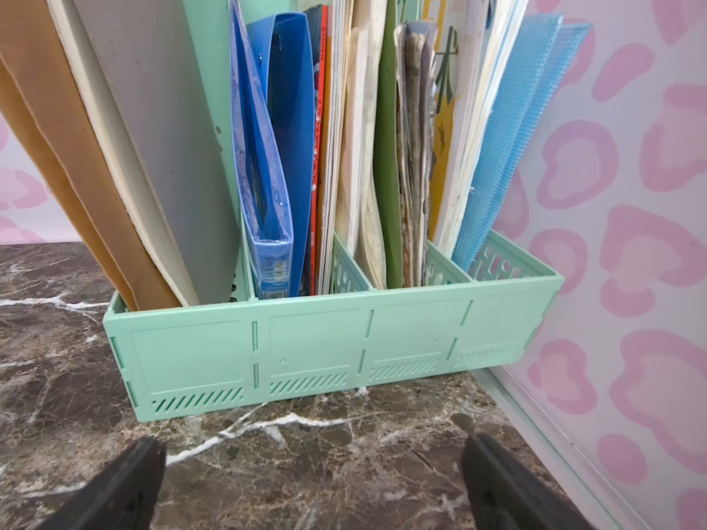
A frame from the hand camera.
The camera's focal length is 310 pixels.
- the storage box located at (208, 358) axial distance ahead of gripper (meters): 0.097
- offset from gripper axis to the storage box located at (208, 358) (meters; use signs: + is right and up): -0.067, -0.047
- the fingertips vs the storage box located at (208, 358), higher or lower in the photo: lower
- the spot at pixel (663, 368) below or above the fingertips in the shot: above
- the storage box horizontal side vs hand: left
